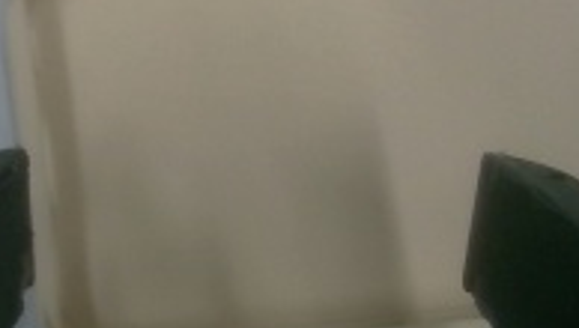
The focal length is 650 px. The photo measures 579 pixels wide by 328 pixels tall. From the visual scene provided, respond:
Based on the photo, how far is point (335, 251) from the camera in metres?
0.133

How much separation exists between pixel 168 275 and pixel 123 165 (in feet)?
0.077

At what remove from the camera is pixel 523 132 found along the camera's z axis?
0.452 ft

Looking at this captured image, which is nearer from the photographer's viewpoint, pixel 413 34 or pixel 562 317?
pixel 562 317

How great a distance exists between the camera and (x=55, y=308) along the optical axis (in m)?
0.121

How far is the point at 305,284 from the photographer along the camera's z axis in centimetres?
13.2

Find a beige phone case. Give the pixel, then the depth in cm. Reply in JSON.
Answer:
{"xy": [305, 111], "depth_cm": 12.9}

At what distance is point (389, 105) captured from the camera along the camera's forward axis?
0.132 metres

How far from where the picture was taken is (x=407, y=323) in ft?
0.449

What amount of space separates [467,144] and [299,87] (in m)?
0.035

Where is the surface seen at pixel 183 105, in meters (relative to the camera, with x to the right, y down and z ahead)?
(-0.021, -0.011, 0.125)

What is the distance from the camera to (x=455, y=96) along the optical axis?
0.135 meters

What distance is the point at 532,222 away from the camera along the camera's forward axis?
0.085m

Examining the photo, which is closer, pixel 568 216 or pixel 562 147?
pixel 568 216

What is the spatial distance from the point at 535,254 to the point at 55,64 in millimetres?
87

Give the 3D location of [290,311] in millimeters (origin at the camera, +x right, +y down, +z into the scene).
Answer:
(0, 29, 132)
